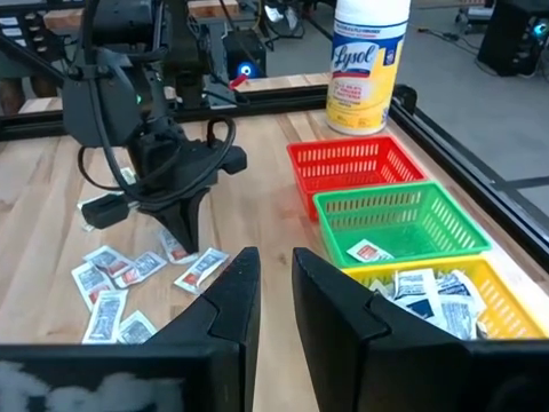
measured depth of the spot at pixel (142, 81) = 0.314 m
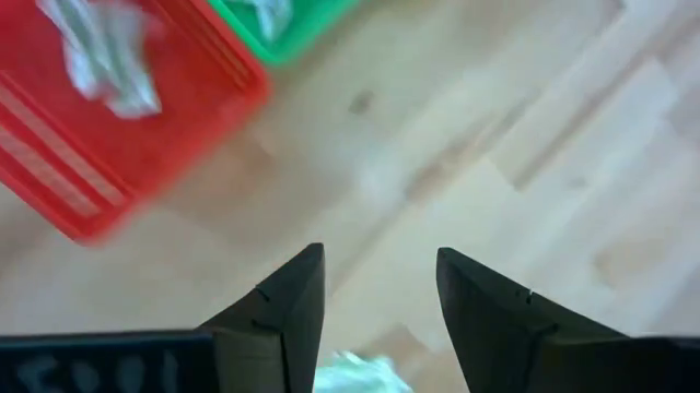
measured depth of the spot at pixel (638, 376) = 0.041 m
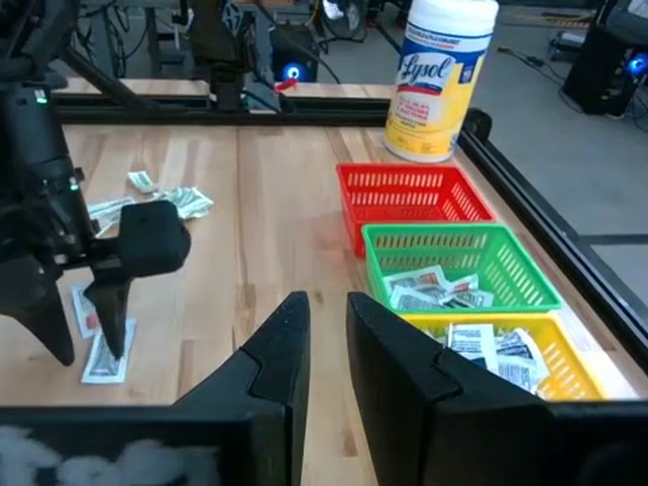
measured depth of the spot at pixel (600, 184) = 2.486 m
